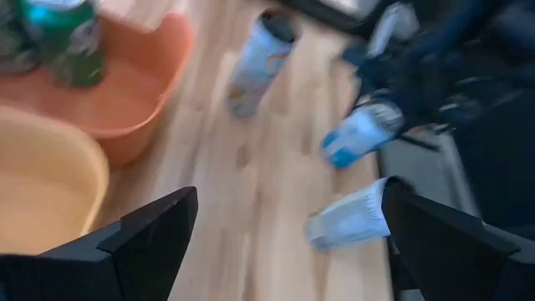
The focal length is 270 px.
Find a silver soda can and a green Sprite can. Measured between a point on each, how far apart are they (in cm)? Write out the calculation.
Silver soda can: pixel (268, 47), depth ≈ 31.3 cm
Green Sprite can: pixel (19, 54), depth ≈ 30.3 cm
Gap across the image ≈ 28.1 cm
Depth gap = 31.3 − 30.3 = 1.0 cm
Straight-line distance = √(gap across the image² + depth gap²) = √(28.1² + 1.0²) = 28.1 cm
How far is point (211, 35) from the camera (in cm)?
49.0
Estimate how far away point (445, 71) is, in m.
0.30
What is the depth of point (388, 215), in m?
0.10
